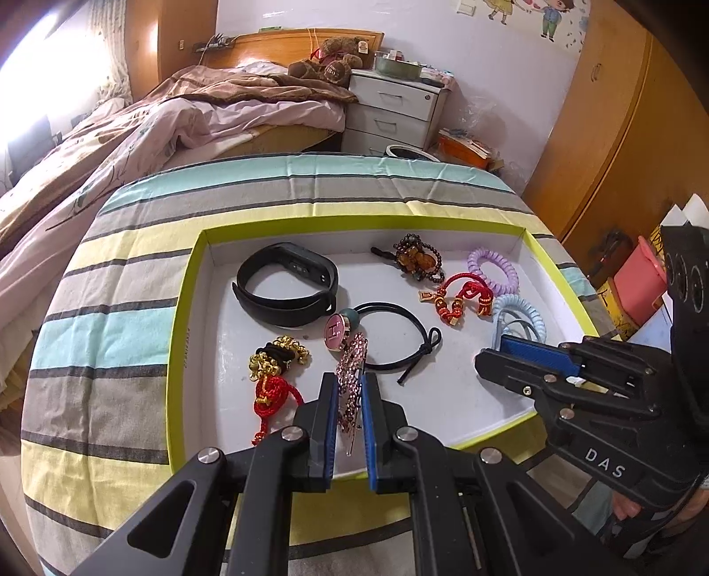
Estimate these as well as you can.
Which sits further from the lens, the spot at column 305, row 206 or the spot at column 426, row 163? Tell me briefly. Looks like the spot at column 426, row 163.
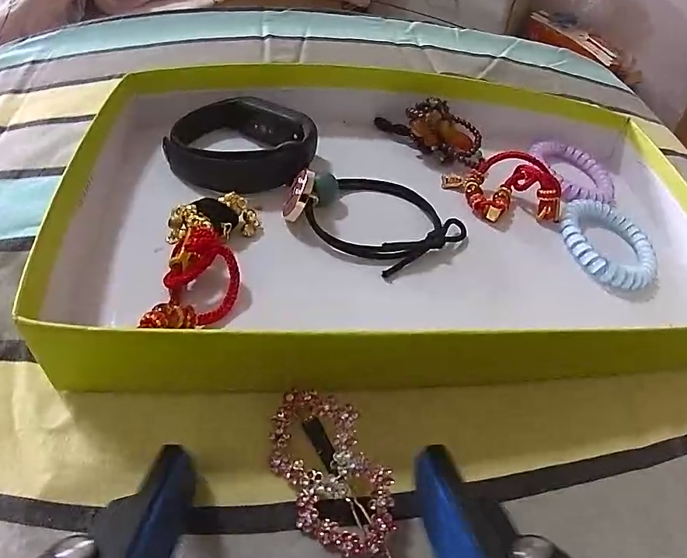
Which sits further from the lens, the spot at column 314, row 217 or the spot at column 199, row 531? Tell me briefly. Looks like the spot at column 314, row 217.
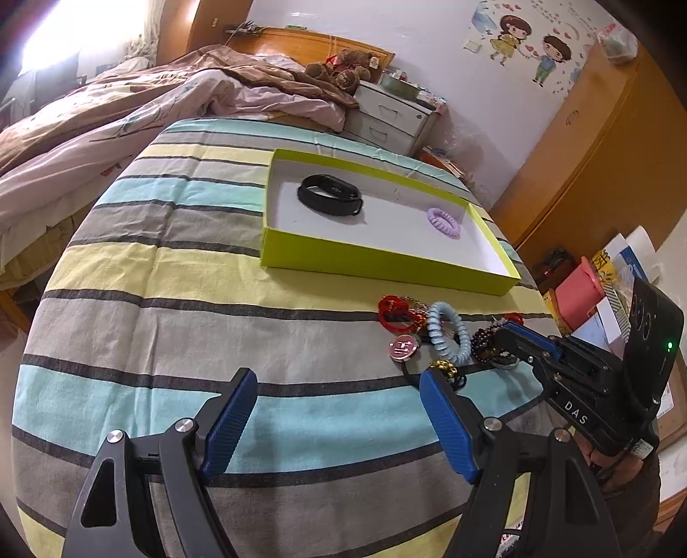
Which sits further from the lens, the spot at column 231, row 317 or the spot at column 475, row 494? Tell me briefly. Looks like the spot at column 231, row 317.
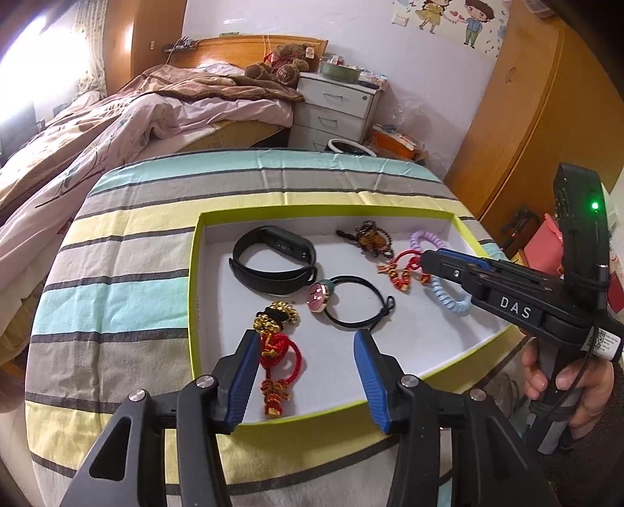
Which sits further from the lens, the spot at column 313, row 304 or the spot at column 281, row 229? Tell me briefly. Looks like the spot at column 281, row 229.
